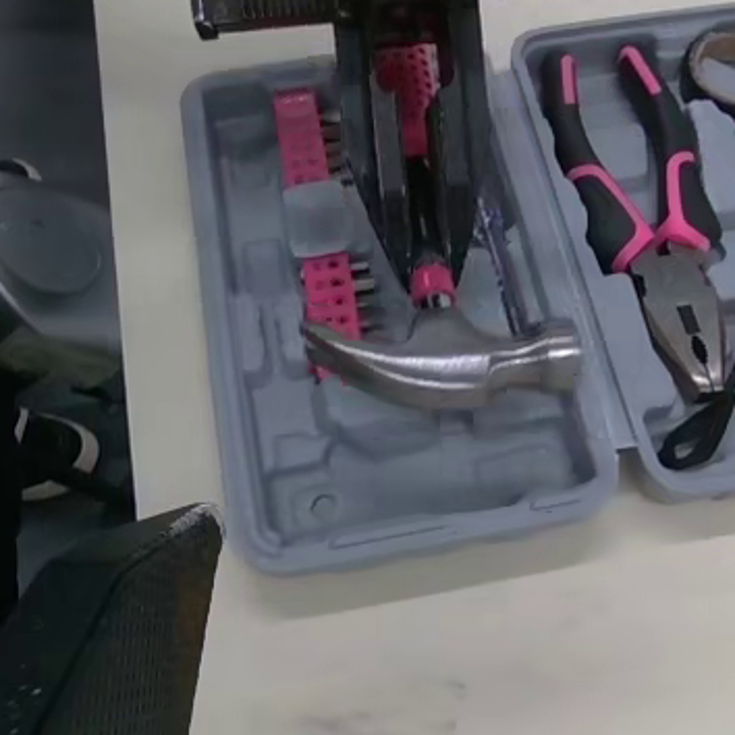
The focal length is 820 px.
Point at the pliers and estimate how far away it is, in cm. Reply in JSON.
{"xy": [663, 256], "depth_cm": 28.3}
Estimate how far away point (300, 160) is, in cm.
29.6
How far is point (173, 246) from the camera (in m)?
0.30
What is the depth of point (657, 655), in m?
0.25
